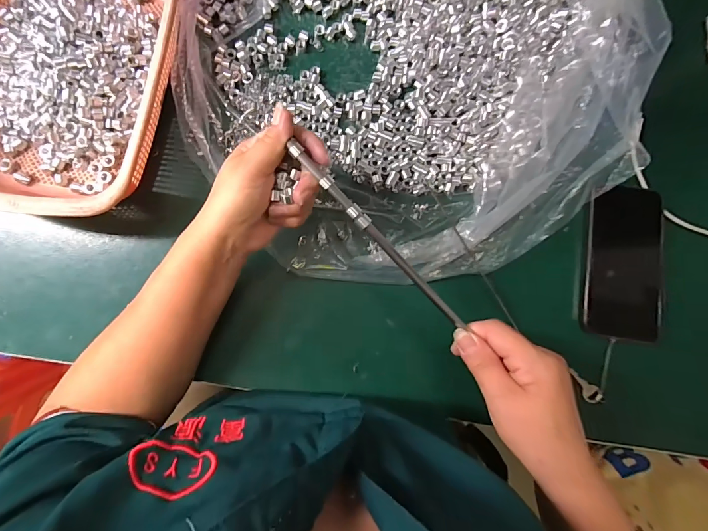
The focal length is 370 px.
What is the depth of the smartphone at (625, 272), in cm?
39.0
